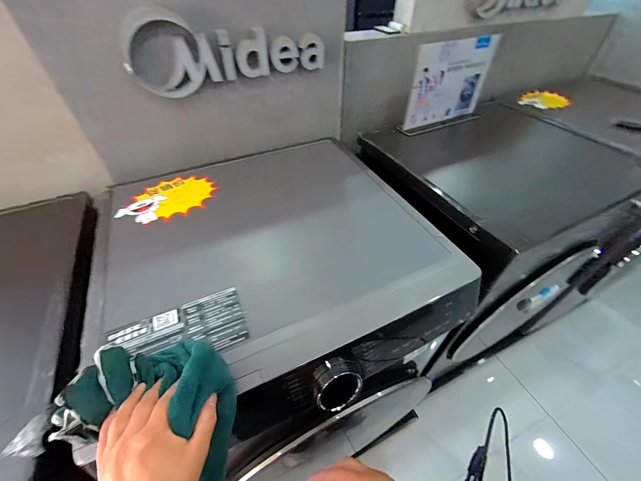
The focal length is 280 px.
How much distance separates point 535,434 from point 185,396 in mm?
1421

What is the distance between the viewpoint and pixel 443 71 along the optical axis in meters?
0.755

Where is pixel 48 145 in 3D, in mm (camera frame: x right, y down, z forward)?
(-592, -207, 608)

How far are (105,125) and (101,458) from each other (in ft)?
2.095

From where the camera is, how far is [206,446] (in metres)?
0.288

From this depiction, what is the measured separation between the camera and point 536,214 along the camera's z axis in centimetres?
118.7

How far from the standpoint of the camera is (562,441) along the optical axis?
1.074 meters

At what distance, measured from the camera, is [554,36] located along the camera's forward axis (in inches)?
40.97

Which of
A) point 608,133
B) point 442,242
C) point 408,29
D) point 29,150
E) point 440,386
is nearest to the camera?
point 442,242

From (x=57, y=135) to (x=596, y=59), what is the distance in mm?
1768

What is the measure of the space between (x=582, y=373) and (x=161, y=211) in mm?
2047

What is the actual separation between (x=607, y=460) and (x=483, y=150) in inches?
67.97

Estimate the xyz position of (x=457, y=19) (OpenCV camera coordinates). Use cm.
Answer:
(40.8, -65.9, 83.1)

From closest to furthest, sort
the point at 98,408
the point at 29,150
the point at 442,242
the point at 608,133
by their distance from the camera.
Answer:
the point at 98,408 → the point at 442,242 → the point at 29,150 → the point at 608,133

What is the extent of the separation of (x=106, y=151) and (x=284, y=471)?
1.096m

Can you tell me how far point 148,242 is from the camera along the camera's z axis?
52.2 centimetres

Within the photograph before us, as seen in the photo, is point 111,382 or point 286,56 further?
point 286,56

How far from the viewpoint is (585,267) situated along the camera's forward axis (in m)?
0.932

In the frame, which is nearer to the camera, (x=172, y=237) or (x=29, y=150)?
(x=172, y=237)

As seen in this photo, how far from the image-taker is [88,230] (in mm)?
541

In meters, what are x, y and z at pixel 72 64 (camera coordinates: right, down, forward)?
(-0.476, -0.337, 0.535)

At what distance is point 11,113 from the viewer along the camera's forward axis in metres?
0.551

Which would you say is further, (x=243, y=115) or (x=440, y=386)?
(x=440, y=386)
